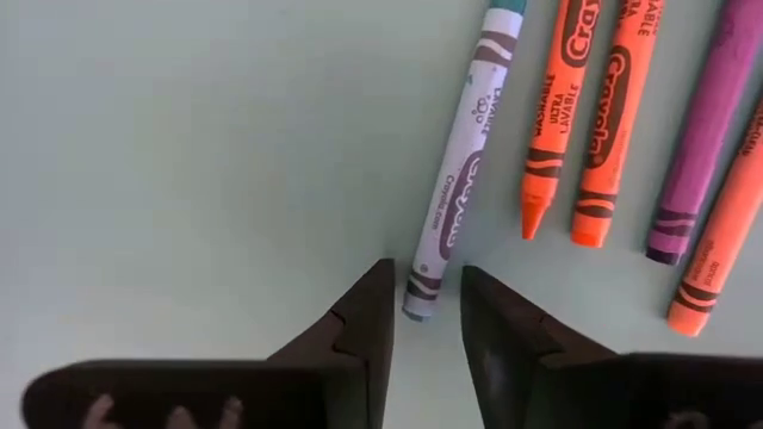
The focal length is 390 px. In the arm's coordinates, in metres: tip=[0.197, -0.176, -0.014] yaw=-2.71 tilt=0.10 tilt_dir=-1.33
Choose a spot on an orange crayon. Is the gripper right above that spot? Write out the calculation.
Orange crayon: at (634, 41)
Spot straight below the gripper: (425, 281)
Error right in the picture ≈ 0.041 m
Error up in the picture ≈ 0.062 m
Picture right, in the arm's axes = (cos(yaw), sin(yaw)) = (cos(-2.71), sin(-2.71)) = (-0.908, -0.418)
Picture up, in the arm's axes = (-sin(yaw), cos(yaw)) = (0.418, -0.908)
Move = error right × picture right + error up × picture up = 0.041 × (-0.908, -0.418) + 0.062 × (0.418, -0.908) = (-0.011, -0.073) m
Target = tip + move = (0.197, -0.176) + (-0.011, -0.073) = (0.186, -0.249) m
Distance to move = √((-0.011)² + (-0.073)²) = 0.074 m
Lined up (within 0.02 m)? 0.074 ≥ 0.02, so no
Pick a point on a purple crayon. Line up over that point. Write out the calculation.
Purple crayon: at (740, 28)
Spot straight below the gripper: (425, 281)
Error right in the picture ≈ 0.061 m
Error up in the picture ≈ 0.064 m
Picture right, in the arm's axes = (cos(yaw), sin(yaw)) = (cos(-2.71), sin(-2.71)) = (-0.908, -0.418)
Picture up, in the arm's axes = (-sin(yaw), cos(yaw)) = (0.418, -0.908)
Move = error right × picture right + error up × picture up = 0.061 × (-0.908, -0.418) + 0.064 × (0.418, -0.908) = (-0.029, -0.084) m
Target = tip + move = (0.197, -0.176) + (-0.029, -0.084) = (0.168, -0.260) m
Distance to move = √((-0.029)² + (-0.084)²) = 0.089 m
Lined up already (within 0.02 m)? 0.089 ≥ 0.02, so no
